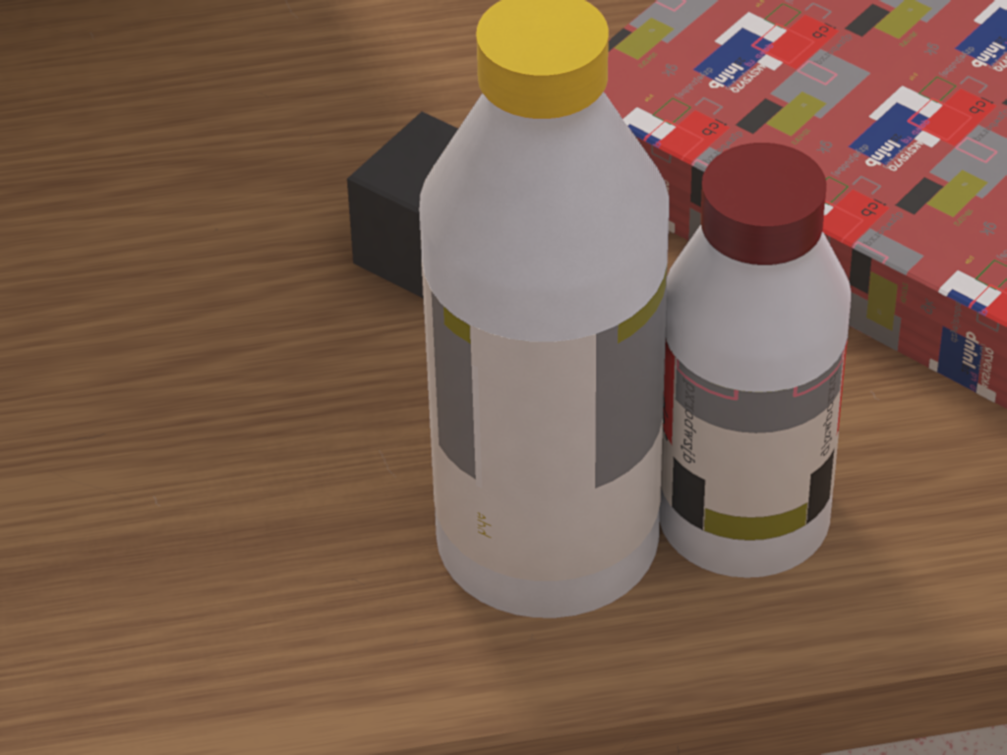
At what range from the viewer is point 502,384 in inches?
28.25

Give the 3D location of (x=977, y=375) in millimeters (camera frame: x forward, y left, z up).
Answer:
(826, -132, 1)

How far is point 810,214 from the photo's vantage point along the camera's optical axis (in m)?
0.709

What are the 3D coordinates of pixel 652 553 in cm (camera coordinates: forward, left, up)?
(78.9, -4.0, -4.7)

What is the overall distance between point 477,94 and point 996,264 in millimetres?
186

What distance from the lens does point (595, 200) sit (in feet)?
2.256

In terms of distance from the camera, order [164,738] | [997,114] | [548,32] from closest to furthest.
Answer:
1. [548,32]
2. [164,738]
3. [997,114]

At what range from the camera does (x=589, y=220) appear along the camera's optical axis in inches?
27.10

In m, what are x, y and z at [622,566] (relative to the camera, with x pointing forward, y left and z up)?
(0.775, -0.031, -0.049)

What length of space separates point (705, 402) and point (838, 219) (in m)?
0.113

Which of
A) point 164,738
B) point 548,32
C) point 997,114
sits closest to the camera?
point 548,32

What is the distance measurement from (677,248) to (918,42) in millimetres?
97

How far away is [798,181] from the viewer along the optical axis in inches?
28.23

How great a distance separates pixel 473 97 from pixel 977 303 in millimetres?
190

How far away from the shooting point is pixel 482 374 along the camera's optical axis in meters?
0.718

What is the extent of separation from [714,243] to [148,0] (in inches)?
12.03

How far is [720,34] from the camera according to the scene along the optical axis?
89.3 centimetres

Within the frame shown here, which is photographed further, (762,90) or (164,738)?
(762,90)

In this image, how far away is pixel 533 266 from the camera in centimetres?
69.0

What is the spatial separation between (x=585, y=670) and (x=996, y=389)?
0.148 m

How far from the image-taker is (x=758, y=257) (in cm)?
71.4

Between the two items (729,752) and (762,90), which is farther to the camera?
(762,90)
